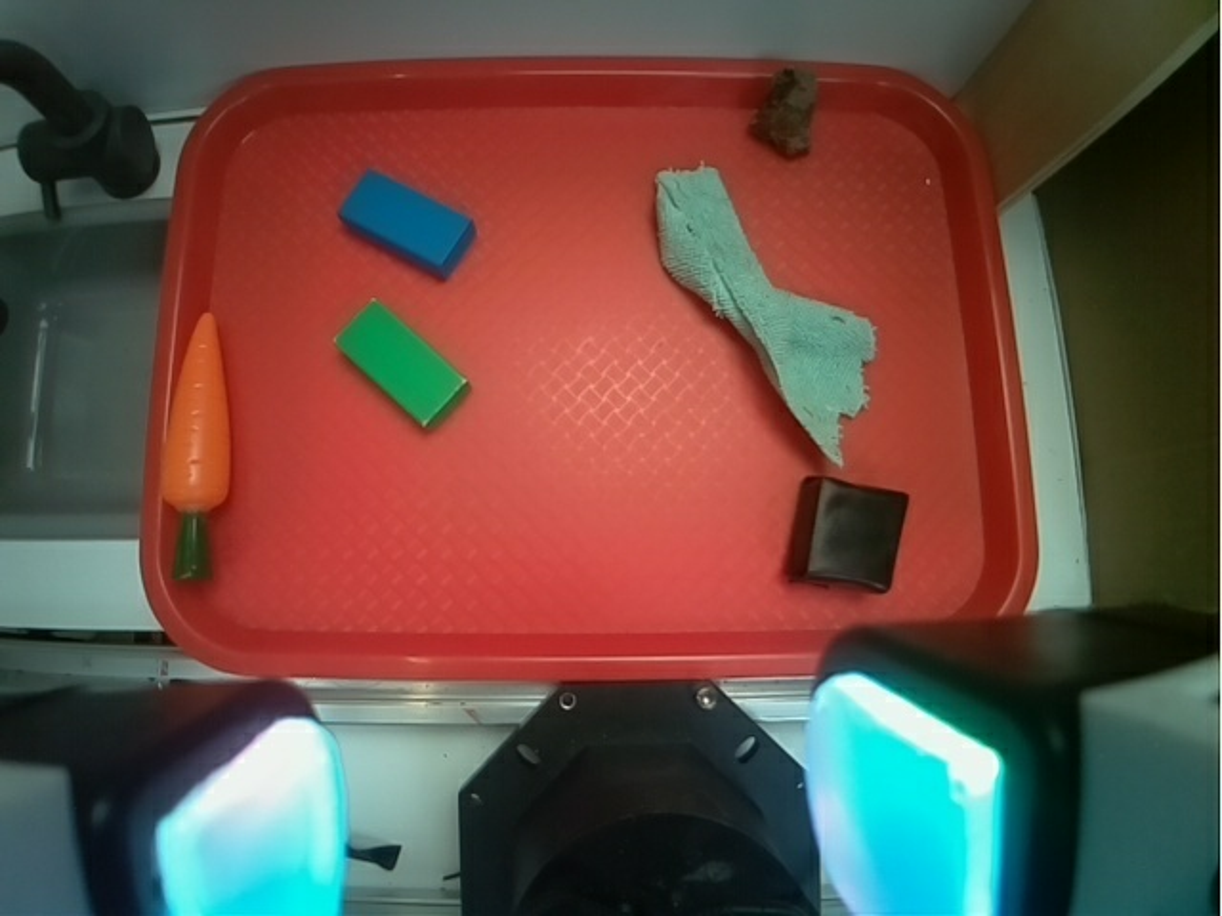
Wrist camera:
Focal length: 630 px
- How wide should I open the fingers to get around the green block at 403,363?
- Approximately 3.0 centimetres
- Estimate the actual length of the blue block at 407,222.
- Approximately 6.4 centimetres
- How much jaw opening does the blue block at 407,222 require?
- Approximately 3.2 centimetres
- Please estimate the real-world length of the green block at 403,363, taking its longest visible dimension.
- Approximately 6.2 centimetres
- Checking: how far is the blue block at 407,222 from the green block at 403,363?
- Approximately 7.0 centimetres
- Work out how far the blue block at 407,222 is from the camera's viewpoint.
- Approximately 29.8 centimetres
